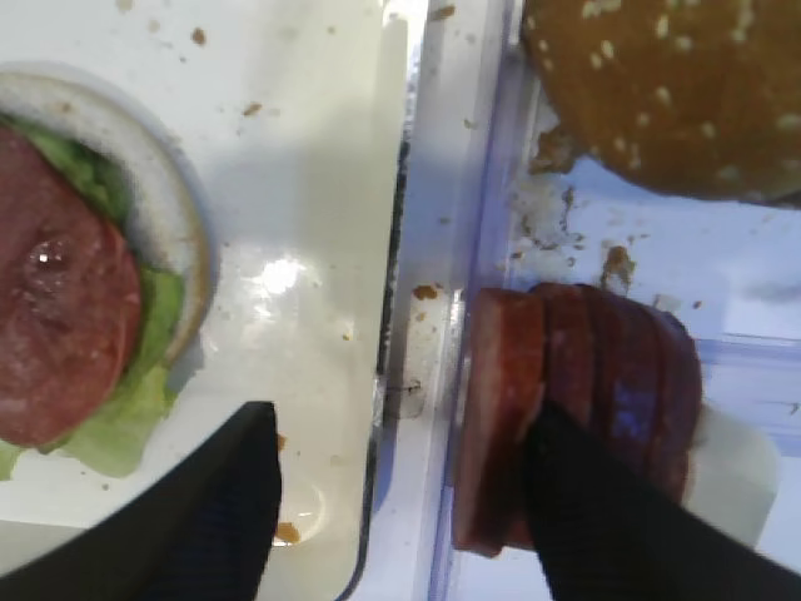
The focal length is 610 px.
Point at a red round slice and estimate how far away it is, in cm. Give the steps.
Pixel: (507, 331)
Edges: (487, 555), (513, 292)
Size in the image = sqrt((513 - 487)**2 + (555 - 292)**2) = 264 px
Actual size ~ 5.8 cm
Distance = focal length * actual size / size in the image = 610 * 5.8 / 264 = 13.4 cm
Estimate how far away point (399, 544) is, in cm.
20.5
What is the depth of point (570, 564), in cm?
9.5
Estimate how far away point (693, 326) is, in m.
0.18
